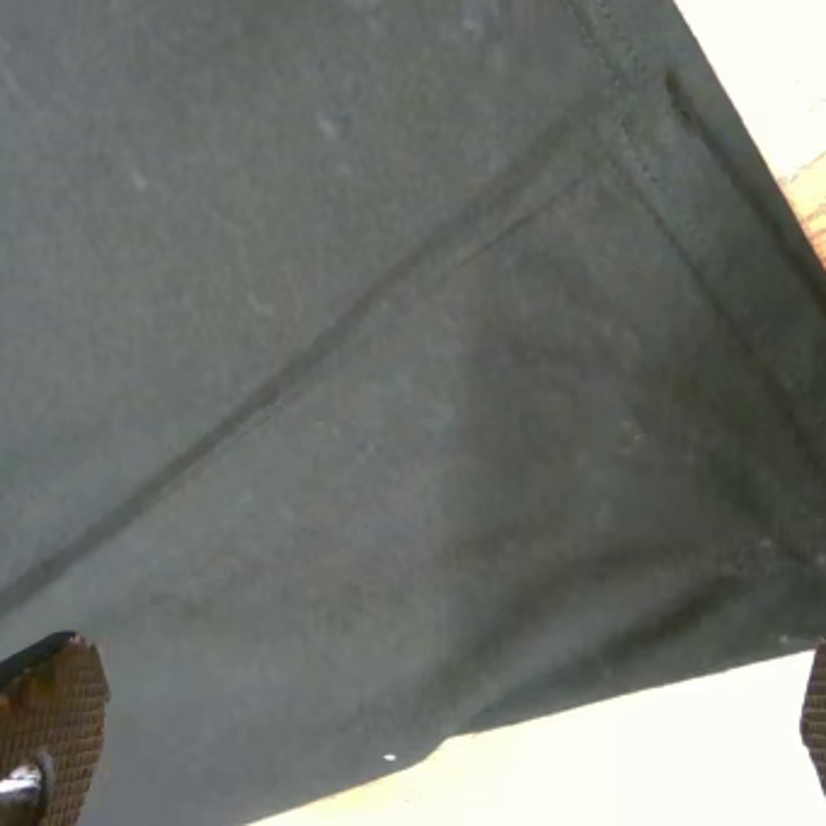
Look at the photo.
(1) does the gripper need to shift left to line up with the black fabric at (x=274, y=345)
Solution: yep
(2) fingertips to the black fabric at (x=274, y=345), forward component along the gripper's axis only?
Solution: 13.1 cm
